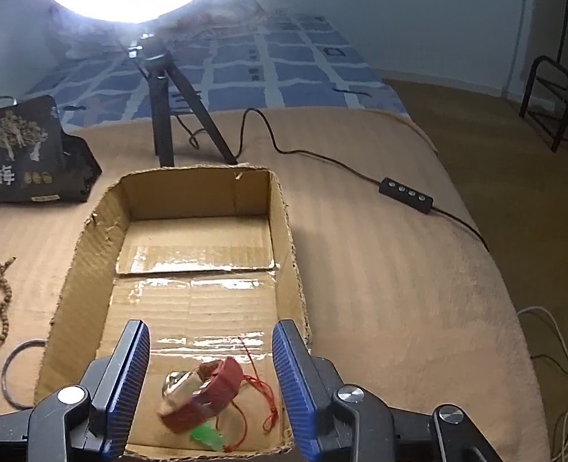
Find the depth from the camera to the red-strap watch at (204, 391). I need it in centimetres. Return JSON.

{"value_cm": 18.4}

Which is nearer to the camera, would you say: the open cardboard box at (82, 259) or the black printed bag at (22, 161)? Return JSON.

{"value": "open cardboard box"}

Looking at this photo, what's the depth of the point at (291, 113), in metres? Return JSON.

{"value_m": 0.563}

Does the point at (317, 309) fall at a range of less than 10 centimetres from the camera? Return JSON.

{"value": false}

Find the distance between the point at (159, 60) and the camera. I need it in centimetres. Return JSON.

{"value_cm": 32.4}

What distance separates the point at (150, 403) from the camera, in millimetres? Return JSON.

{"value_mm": 223}

